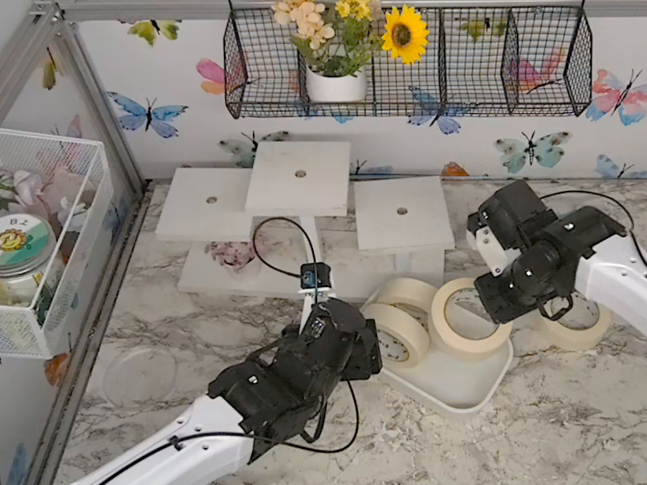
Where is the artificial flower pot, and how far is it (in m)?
(336, 56), 0.944 m
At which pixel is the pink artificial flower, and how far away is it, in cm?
(233, 253), 98.8 cm
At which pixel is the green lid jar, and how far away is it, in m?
(10, 252), 0.656 m
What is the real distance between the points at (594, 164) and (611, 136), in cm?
8.4
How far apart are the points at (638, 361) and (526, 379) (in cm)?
18.8
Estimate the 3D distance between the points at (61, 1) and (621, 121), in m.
0.989
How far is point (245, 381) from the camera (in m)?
0.577
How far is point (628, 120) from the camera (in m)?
1.160
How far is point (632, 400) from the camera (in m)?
0.941
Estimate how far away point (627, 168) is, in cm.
125.8
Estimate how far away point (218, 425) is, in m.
0.532
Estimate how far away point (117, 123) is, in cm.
114.2
